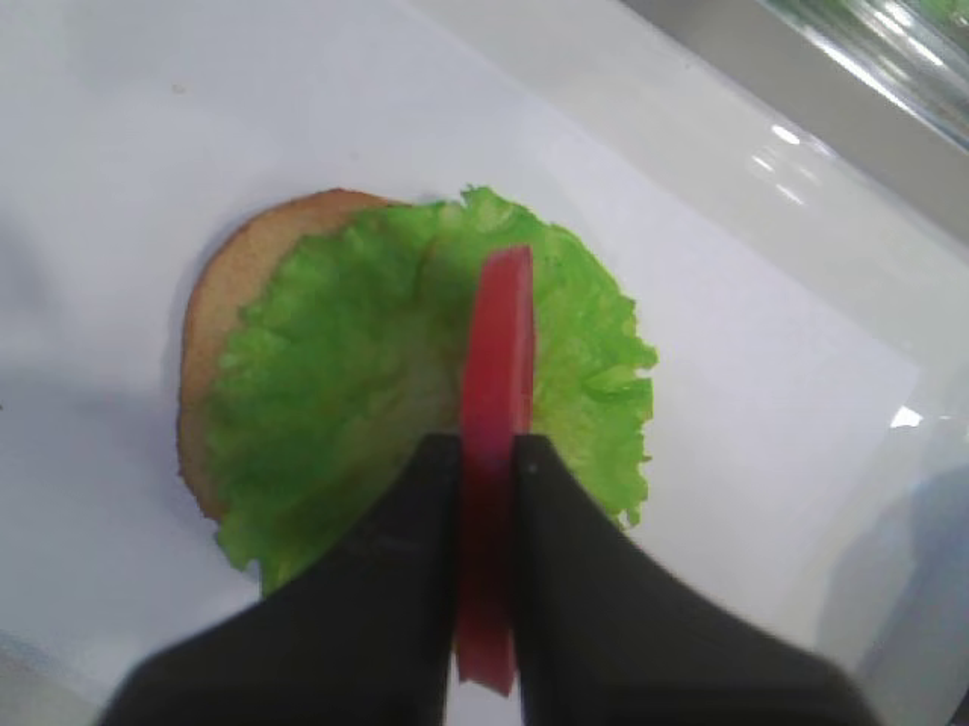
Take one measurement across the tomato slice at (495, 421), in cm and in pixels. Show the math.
True size ≈ 7.4 cm
Endpoints: (489, 687), (500, 251)
Apparent size = √((500 - 489)² + (687 - 251)²) = 436 px
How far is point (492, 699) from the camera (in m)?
0.211
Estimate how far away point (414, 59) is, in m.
0.201
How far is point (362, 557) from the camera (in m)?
0.079
